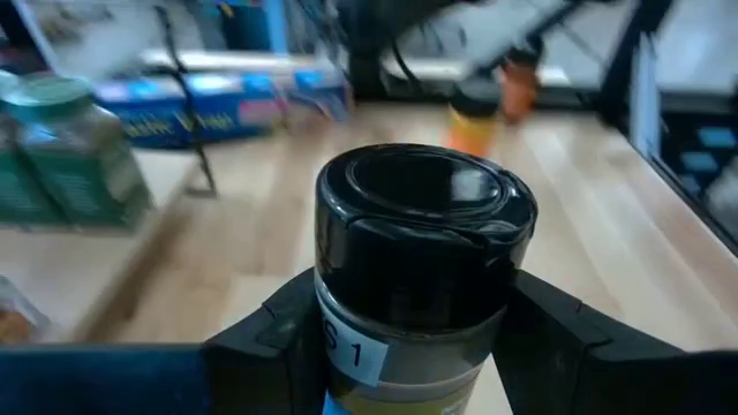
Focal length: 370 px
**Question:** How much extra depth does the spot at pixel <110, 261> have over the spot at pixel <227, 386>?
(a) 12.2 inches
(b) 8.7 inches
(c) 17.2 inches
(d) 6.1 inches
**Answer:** b

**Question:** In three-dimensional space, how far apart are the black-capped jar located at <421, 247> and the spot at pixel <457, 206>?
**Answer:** 0.6 inches

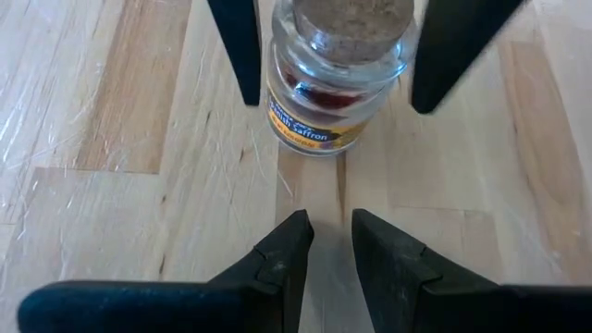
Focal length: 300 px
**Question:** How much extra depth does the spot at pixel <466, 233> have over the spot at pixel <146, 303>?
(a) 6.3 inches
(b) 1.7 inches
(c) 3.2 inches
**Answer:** c

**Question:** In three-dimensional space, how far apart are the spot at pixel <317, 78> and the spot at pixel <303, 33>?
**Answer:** 0.4 inches

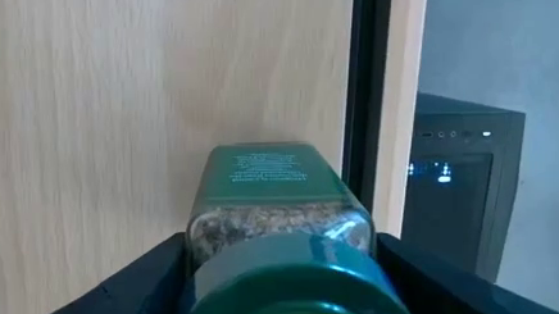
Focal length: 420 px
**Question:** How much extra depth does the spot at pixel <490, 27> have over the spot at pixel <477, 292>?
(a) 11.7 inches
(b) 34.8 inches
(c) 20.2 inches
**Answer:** b

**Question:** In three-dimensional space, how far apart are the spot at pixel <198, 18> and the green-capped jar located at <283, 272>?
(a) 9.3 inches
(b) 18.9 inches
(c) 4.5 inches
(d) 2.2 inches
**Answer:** c

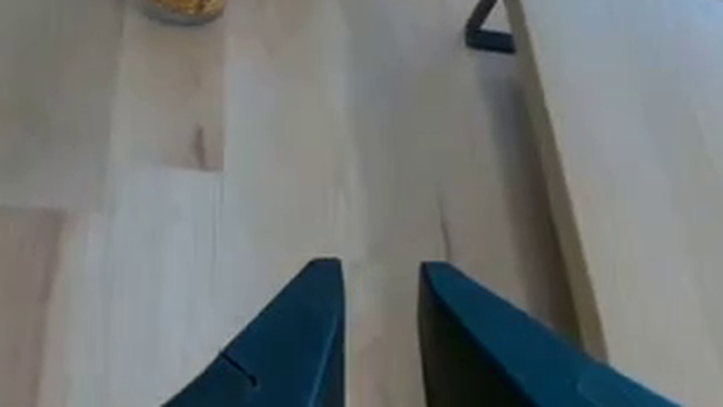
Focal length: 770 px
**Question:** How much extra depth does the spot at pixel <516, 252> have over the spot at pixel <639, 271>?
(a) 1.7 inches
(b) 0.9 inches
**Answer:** a

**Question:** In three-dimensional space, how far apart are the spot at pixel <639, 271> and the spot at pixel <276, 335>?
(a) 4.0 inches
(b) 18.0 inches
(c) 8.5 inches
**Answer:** c

